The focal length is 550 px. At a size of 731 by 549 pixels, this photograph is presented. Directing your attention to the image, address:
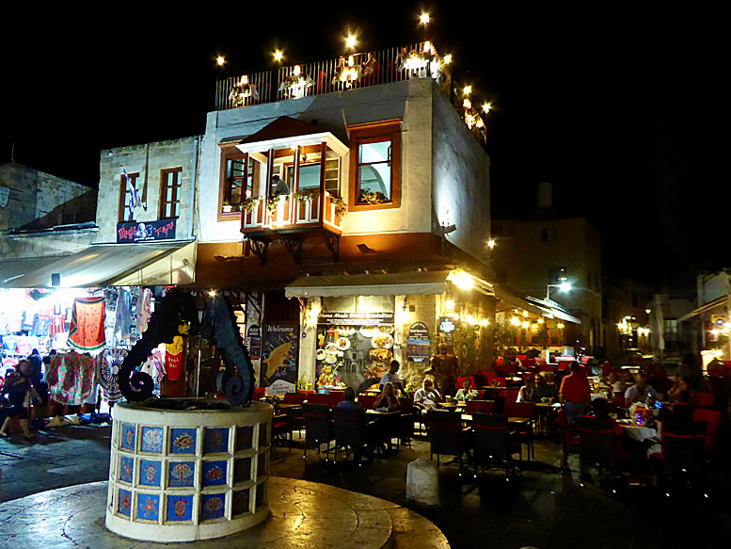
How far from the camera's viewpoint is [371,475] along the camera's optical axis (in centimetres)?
938

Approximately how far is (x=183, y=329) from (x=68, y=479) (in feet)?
11.9

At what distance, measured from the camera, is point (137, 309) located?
16082 mm

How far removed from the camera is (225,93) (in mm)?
18379

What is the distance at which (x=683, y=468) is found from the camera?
26.8 feet

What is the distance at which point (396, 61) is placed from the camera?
53.9 feet

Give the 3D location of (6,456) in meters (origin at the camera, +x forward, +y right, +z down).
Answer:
(10.03, -6.56, 3.31)

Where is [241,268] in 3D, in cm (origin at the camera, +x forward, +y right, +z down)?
(1692, -380, -17)

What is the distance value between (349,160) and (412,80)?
112 inches

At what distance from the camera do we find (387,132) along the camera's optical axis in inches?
622

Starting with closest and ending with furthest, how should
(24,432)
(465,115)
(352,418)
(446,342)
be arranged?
1. (352,418)
2. (24,432)
3. (446,342)
4. (465,115)

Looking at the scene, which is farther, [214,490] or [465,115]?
[465,115]

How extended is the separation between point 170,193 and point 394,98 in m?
8.18

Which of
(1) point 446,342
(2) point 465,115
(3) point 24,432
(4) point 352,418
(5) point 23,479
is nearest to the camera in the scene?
(5) point 23,479

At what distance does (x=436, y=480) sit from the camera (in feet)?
24.6

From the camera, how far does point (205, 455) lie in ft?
17.8

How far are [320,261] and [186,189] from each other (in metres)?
5.39

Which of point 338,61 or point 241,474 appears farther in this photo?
point 338,61

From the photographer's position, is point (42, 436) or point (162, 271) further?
point (162, 271)

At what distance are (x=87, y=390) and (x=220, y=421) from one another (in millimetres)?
10005

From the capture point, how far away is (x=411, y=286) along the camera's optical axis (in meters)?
13.3

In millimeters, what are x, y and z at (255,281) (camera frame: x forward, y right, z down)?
(16309, -3247, 193)

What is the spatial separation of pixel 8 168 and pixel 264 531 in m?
20.0
